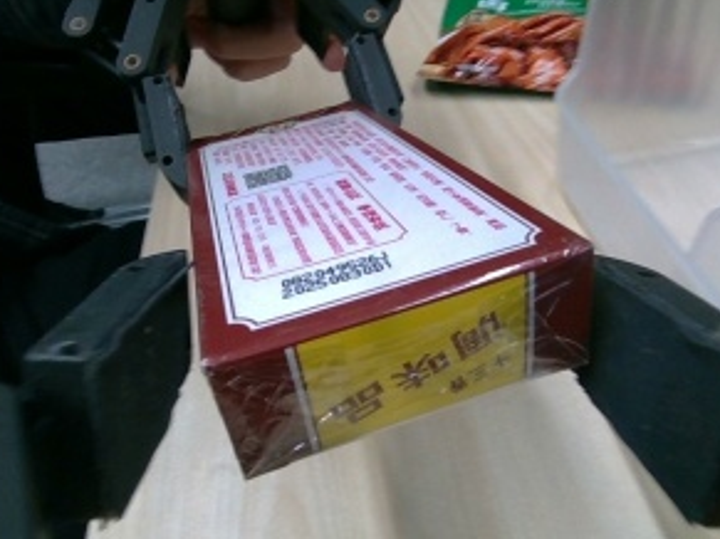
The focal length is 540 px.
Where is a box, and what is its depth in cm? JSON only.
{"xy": [392, 285], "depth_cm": 7.5}
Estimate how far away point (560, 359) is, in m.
0.084
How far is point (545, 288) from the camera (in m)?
0.077
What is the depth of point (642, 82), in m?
0.250
